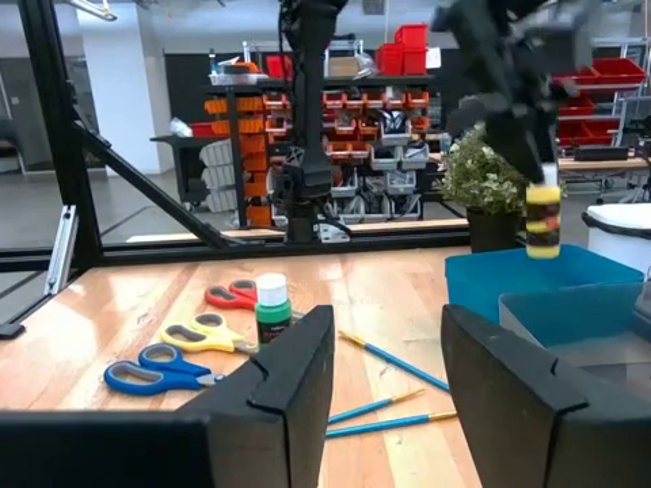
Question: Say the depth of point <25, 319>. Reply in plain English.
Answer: The distance from the camera to point <25, 319> is 57.6 centimetres.

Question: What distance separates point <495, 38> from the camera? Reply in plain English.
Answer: From where the picture was taken, point <495, 38> is about 43.3 centimetres away.

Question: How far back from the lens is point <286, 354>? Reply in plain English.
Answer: From where the picture was taken, point <286, 354> is about 7.7 centimetres away.

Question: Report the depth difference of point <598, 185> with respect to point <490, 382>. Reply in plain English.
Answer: The depth of point <598, 185> minus the depth of point <490, 382> comes out to 384.0 centimetres.

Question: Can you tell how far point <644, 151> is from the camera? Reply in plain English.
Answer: Seen from the camera, point <644, 151> lies at a depth of 236.0 centimetres.

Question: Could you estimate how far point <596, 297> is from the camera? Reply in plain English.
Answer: The distance from the camera to point <596, 297> is 42.0 centimetres.

